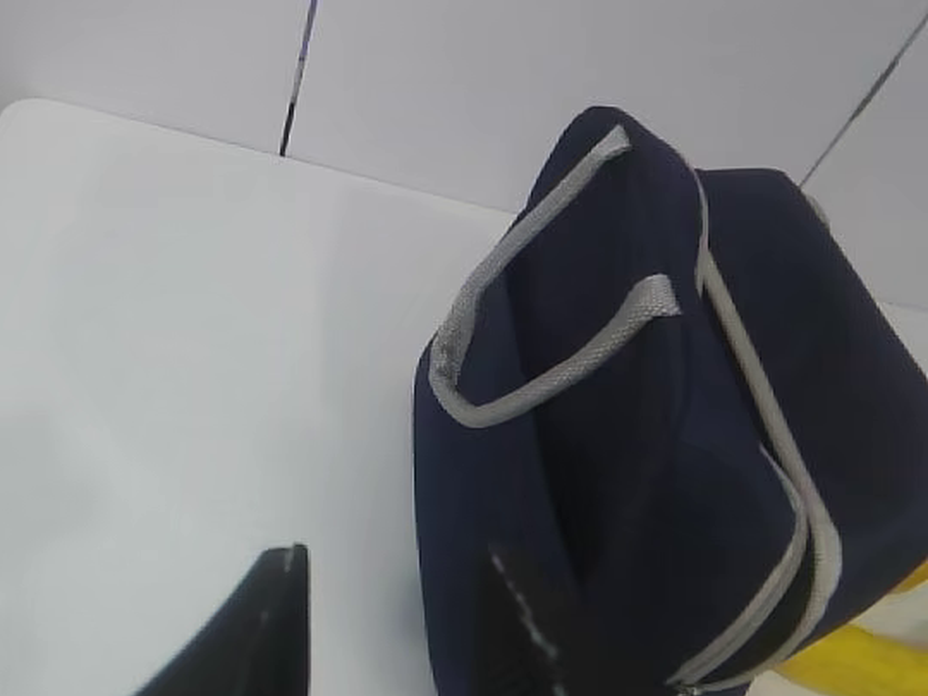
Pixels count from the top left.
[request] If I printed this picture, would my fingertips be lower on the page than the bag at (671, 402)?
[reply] Yes.
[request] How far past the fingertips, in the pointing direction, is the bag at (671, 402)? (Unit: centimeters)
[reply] 15.1cm.
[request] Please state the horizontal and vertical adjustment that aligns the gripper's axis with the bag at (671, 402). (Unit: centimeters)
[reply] 8.9cm right / 2.6cm down.
